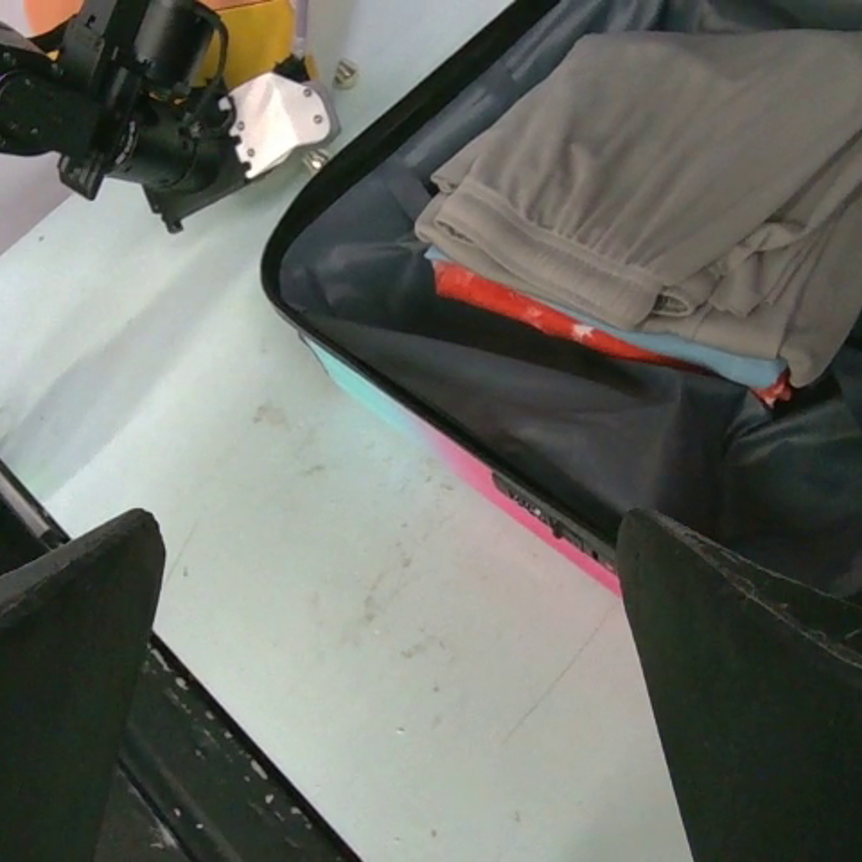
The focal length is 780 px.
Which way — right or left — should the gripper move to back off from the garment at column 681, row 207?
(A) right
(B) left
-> (B) left
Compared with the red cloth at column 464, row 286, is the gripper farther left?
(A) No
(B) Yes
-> (B) Yes
